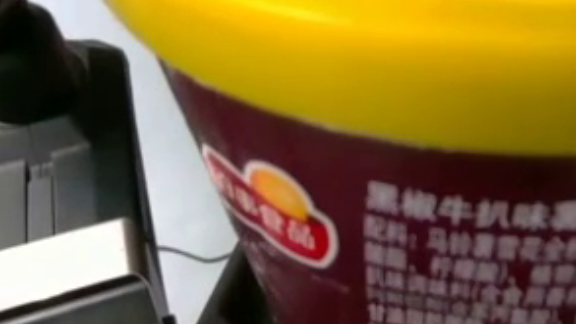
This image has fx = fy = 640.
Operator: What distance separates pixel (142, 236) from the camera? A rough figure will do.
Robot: 45 centimetres
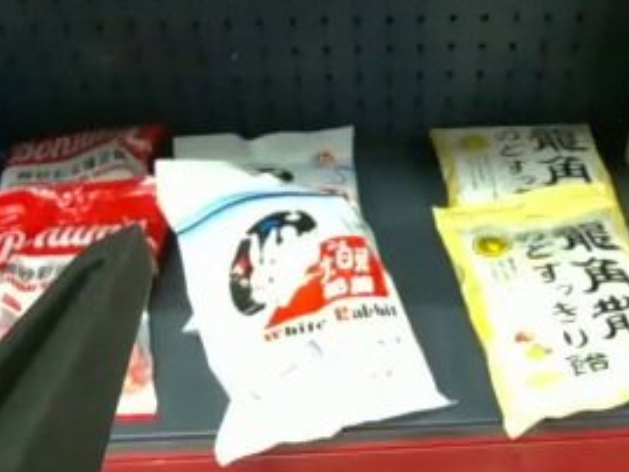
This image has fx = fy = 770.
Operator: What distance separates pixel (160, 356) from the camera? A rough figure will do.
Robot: 42 centimetres
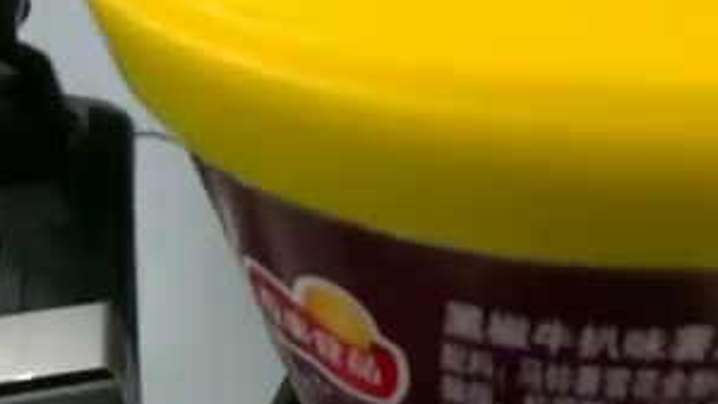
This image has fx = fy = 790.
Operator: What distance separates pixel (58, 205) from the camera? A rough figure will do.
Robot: 54 centimetres
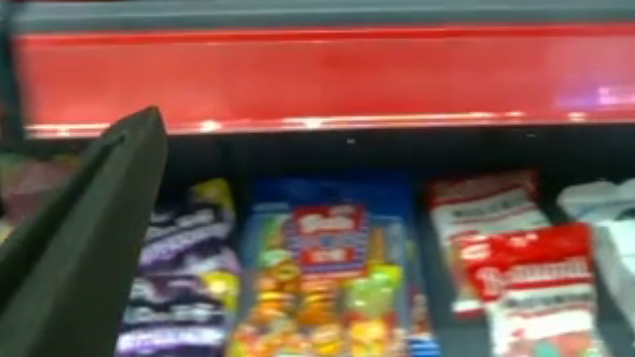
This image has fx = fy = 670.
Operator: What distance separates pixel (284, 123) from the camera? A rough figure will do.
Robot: 24 centimetres
